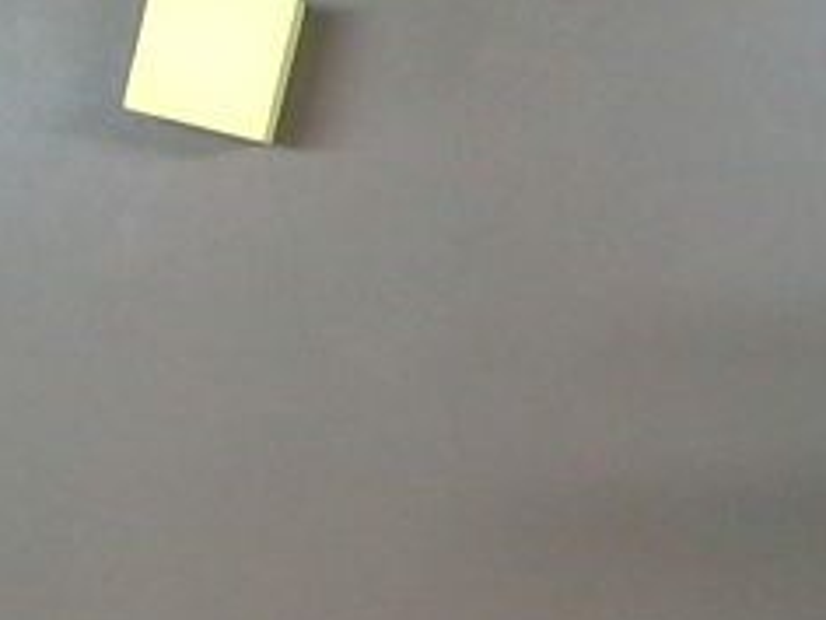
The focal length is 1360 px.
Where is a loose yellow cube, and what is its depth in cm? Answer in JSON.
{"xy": [218, 54], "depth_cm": 54.9}
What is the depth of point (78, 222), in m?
0.61
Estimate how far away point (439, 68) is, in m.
0.61
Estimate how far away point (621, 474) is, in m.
0.64
